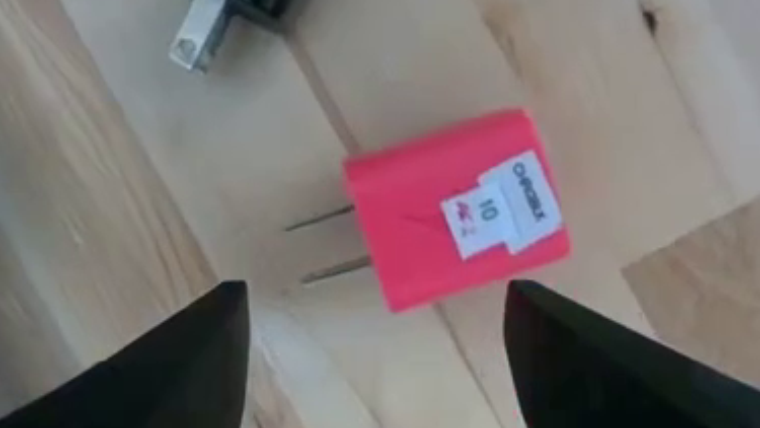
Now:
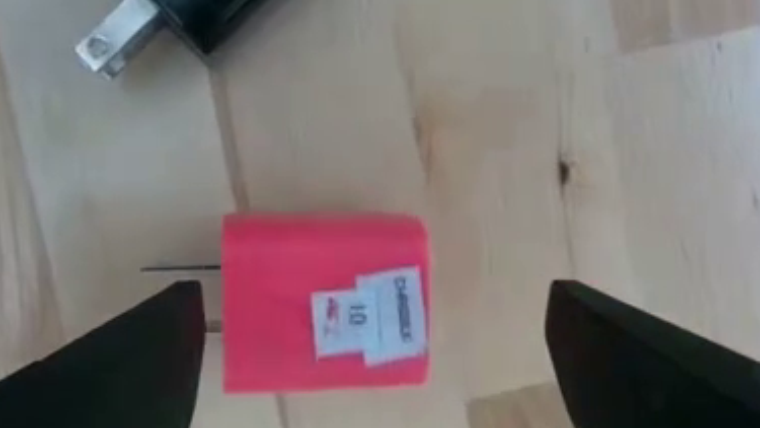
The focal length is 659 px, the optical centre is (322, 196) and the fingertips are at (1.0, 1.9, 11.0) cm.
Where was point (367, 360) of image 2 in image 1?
[511, 248]
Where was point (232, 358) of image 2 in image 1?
[387, 281]
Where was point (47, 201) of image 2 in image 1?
[187, 201]
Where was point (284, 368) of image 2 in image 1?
[436, 277]
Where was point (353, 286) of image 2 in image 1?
[476, 186]
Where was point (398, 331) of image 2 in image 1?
[531, 214]
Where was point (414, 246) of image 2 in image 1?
[522, 133]
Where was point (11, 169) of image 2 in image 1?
[148, 183]
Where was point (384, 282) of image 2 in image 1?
[504, 174]
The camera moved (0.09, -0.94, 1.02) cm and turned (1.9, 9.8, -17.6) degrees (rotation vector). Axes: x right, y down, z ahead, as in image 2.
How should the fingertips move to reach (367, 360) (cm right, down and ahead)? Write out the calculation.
Same point in image 1: (511, 248)
Lens distortion: small
Corrected for the turn = (511, 248) rotated by (-1.9, -9.8, 17.6) degrees = (369, 304)
Disparity in y = 304 − 360 = -56 px
Pixels from centre = 304 − 196 = 108 px
Depth = (focal length × move down − pixels from centre × move ahead) / disparity = (659 × (-0.94) − 108 × 1.02) / (-56) = (-619.46 − 110.16) / (-56) = -729.62 / (-56) = 13.0 cm
Right of the camera = (x − centre x) × depth / focal length = (367 − 322) × 13.0 / 659 = 0.9 cm
Down from the camera = (y − centre y) × depth / focal length = (360 − 196) × 13.0 / 659 = 3.2 cm
From the fingertips = (right, down, depth) − fingertips = (0.9, 3.2, 13.0) − (1.0, 1.9, 11.0) = (-0.1, 1.3, 2.0) cm
Between the fingers? no
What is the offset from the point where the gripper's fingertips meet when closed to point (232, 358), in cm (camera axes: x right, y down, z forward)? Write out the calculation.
Same point in image 1: (387, 281)
Lens distortion: small
Corrected for the turn = (387, 281) rotated by (-1.9, -9.8, 17.6) degrees = (243, 302)
Disparity in y = 302 − 358 = -56 px
Pixels from centre = 302 − 196 = 106 px
Depth = (focal length × move down − pixels from centre × move ahead) / disparity = (659 × (-0.94) − 106 × 1.02) / (-56) = (-619.46 − 108.12) / (-56) = -727.58 / (-56) = 13.0 cm
Right of the camera = (x − centre x) × depth / focal length = (232 − 322) × 13.0 / 659 = -1.8 cm
Down from the camera = (y − centre y) × depth / focal length = (358 − 196) × 13.0 / 659 = 3.2 cm
From the fingertips = (right, down, depth) − fingertips = (-1.8, 3.2, 13.0) − (1.0, 1.9, 11.0) = (-2.8, 1.3, 2.0) cm
Between the fingers? no
